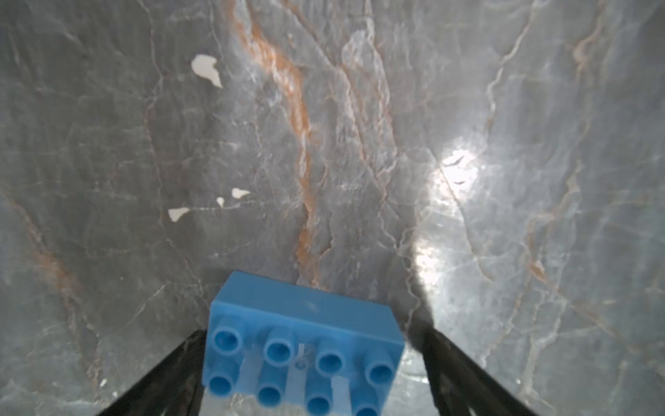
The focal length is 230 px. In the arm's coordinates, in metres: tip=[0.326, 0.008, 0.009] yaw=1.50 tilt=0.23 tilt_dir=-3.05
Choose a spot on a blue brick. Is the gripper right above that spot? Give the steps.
Blue brick: pixel (306, 347)
Going straight down, the gripper lands at: (321, 341)
Error right in the picture ≈ -0.004 m
Error up in the picture ≈ 0.014 m, ignoring height (the point only appears below the landing spot because of the viewpoint)
Picture right, in the arm's axes = (cos(yaw), sin(yaw)) = (cos(1.50), sin(1.50)) = (0.071, 0.997)
Picture up, in the arm's axes = (-sin(yaw), cos(yaw)) = (-0.997, 0.071)
Move = error right × picture right + error up × picture up = -0.004 × (0.071, 0.997) + 0.014 × (-0.997, 0.071) = (-0.014, -0.003) m
New position = tip + move = (0.326, 0.008) + (-0.014, -0.003) = (0.312, 0.005) m
Length of the move = √((-0.014)² + (-0.003)²) = 0.014 m
Lined up (within 0.02 m)? 0.014 < 0.02, so yes
